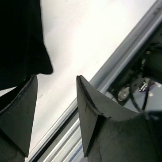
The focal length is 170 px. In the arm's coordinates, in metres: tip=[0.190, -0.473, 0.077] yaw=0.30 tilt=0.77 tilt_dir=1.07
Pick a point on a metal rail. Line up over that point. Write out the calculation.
Metal rail: pixel (144, 27)
Where the gripper would land: (34, 61)
Offset right in the picture ≈ 0.220 m
Offset up in the picture ≈ 0.008 m
Picture right, in the arm's axes = (cos(yaw), sin(yaw)) = (cos(0.30), sin(0.30)) = (0.955, 0.296)
Picture up, in the arm's axes = (-sin(yaw), cos(yaw)) = (-0.296, 0.955)
Move = offset right · picture right + offset up · picture up = 0.220 · (0.955, 0.296) + 0.008 · (-0.296, 0.955) = (0.208, 0.073) m
Target = tip + move = (0.190, -0.473) + (0.208, 0.073) = (0.398, -0.400) m
Distance to move = √(0.208² + 0.073²) = 0.220 m
Lined up before the move (within 0.02 m)? 0.220 ≥ 0.02, so no
